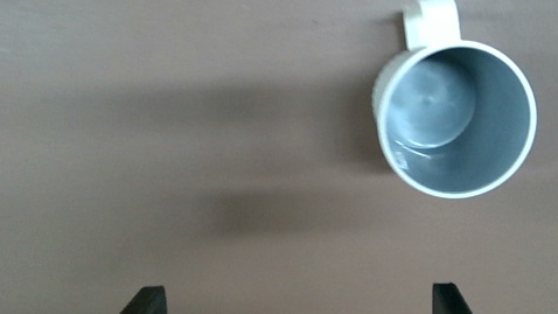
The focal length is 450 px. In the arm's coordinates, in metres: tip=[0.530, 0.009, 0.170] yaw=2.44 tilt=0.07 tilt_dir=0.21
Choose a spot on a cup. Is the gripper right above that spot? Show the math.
Cup: at (453, 118)
Going straight down, the gripper lands at: (323, 171)
Error right in the picture ~ 0.088 m
Error up in the picture ~ 0.040 m
Picture right, in the arm's axes = (cos(yaw), sin(yaw)) = (cos(2.44), sin(2.44)) = (-0.764, 0.645)
Picture up, in the arm's axes = (-sin(yaw), cos(yaw)) = (-0.645, -0.764)
Move = error right * picture right + error up * picture up = 0.088 * (-0.764, 0.645) + 0.040 * (-0.645, -0.764) = (-0.093, 0.026) m
Goal = tip + move = (0.530, 0.009) + (-0.093, 0.026) = (0.437, 0.035) m
Length of the move = sqrt((-0.093)**2 + 0.026**2) = 0.097 m
Lined up (within 0.02 m)? 0.097 >= 0.02, so no
